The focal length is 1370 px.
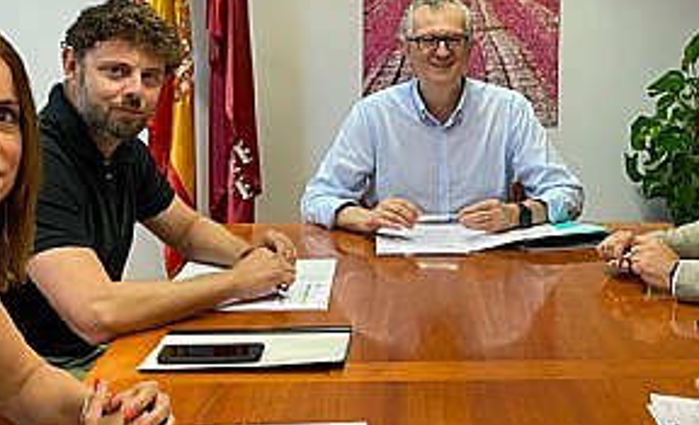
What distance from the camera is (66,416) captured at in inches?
70.3

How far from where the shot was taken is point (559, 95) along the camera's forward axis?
5.25 m

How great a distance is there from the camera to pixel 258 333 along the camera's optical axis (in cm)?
228

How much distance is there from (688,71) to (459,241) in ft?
7.69

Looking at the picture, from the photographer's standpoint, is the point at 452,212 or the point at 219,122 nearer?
the point at 452,212

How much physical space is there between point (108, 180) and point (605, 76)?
2.85 m

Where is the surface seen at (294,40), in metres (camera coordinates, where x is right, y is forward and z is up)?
(-0.20, 5.20, 0.65)

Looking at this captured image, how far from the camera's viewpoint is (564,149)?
527 cm

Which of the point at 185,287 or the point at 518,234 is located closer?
the point at 185,287

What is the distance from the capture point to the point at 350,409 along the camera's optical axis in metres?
1.86

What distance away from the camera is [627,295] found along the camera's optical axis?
2585 mm

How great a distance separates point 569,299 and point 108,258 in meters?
0.96

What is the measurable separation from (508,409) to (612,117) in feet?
11.8

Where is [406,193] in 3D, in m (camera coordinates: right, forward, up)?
(0.16, 3.85, 0.05)

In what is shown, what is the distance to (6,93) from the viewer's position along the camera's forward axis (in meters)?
1.66

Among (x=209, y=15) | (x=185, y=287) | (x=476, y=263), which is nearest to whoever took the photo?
(x=185, y=287)

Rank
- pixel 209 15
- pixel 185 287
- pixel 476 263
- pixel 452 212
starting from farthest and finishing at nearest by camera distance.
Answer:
pixel 209 15
pixel 452 212
pixel 476 263
pixel 185 287

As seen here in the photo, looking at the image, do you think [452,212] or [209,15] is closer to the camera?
[452,212]

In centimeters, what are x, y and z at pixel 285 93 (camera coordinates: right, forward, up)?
(-24, 524, 45)

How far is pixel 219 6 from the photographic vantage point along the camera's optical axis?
16.2ft

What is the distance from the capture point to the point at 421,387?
196cm

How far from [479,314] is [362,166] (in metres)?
1.41

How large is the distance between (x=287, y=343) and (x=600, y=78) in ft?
10.9
